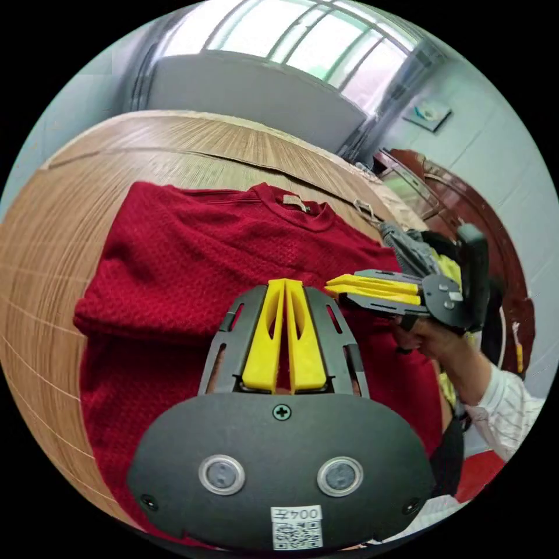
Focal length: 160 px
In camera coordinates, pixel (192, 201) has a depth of 21.7 cm.
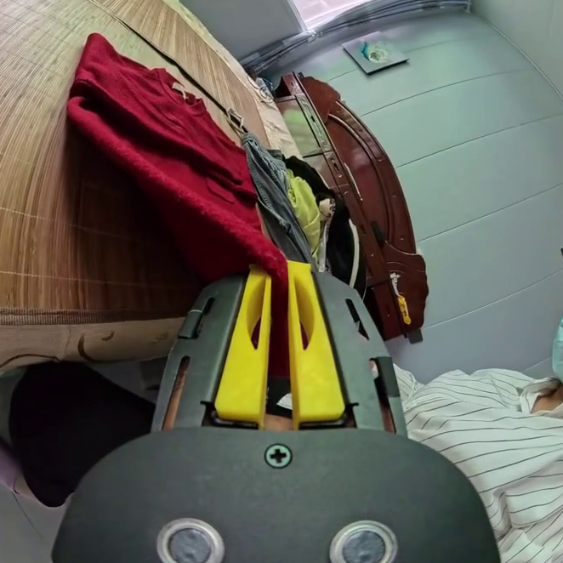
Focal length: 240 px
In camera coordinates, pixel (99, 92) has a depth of 26.0 cm.
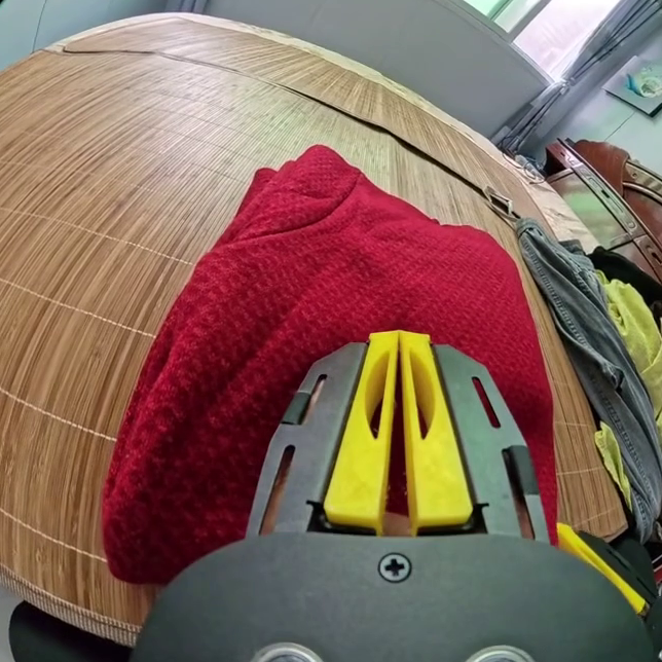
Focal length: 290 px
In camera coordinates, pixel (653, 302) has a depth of 40.2 cm.
